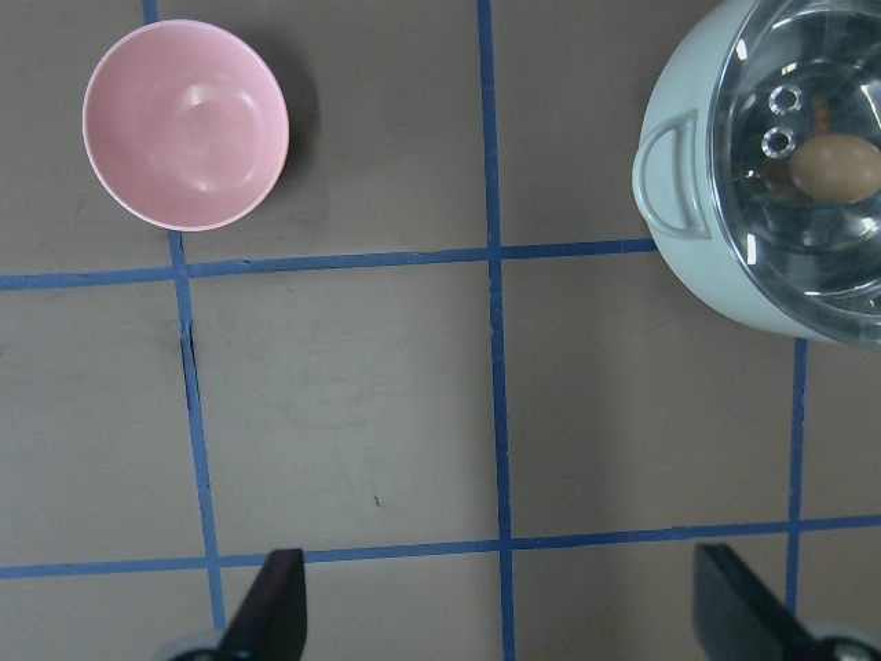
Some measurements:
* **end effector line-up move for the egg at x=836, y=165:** right by 9.7 inches, up by 5.5 inches
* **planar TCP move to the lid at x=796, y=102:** right by 9.1 inches, up by 7.3 inches
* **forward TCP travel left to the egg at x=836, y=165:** 10.7 inches
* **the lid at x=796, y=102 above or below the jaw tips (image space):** above
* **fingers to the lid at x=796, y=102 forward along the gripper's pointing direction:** 11.8 inches
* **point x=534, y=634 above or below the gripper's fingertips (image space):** below
